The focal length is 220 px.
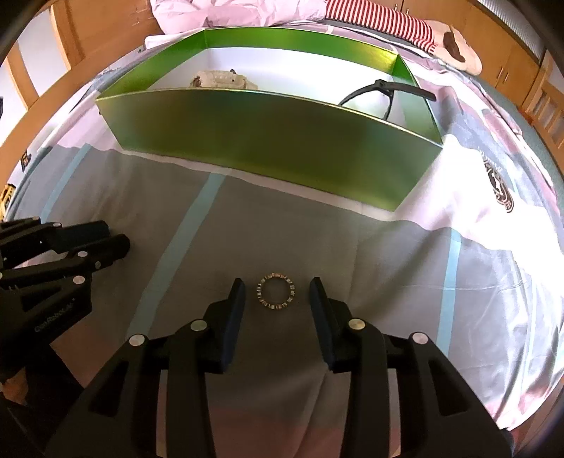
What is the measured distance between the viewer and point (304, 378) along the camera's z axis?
100 millimetres

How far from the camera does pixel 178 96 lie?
0.355ft

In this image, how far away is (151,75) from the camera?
167 mm

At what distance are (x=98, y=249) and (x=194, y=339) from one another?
0.096 meters

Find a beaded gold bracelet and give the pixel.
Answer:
[277, 291]

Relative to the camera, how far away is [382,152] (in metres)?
0.107

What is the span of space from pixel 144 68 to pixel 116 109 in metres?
0.078

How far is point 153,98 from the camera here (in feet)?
0.363

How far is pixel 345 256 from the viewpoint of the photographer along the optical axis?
13.4 cm

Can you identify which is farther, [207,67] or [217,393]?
[207,67]

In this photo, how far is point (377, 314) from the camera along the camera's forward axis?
11.7 centimetres

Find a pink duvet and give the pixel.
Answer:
[230, 11]

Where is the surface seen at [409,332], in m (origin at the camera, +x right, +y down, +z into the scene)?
(0.085, 0.067, 0.110)

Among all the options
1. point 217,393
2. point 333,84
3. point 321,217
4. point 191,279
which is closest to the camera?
point 217,393

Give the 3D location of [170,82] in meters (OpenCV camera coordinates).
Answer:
(-0.136, -0.185, 0.202)

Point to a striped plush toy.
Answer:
(404, 26)

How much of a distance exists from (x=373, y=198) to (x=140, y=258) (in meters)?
0.172

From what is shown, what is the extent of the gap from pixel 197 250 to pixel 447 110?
372 millimetres

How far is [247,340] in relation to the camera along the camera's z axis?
111mm

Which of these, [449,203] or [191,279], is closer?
[191,279]
